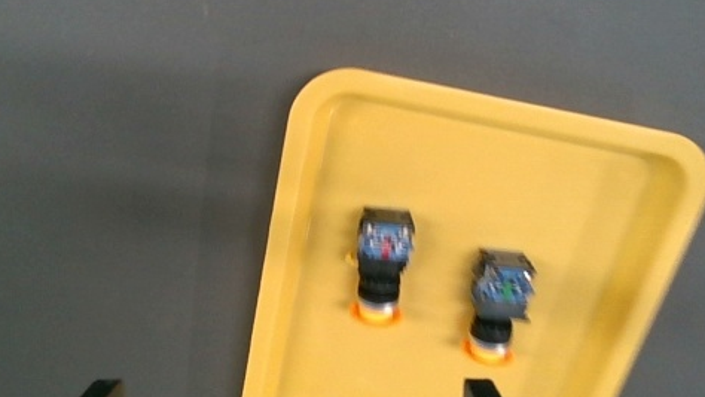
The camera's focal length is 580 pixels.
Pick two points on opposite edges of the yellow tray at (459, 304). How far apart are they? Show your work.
Real span: about 26.3 cm
Edges: (264, 266), (641, 341)
Apparent span = sqrt((641 - 264)^2 + (341 - 266)^2) = 384 px
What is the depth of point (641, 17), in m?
0.346
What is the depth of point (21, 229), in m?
0.421
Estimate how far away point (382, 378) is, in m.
0.448
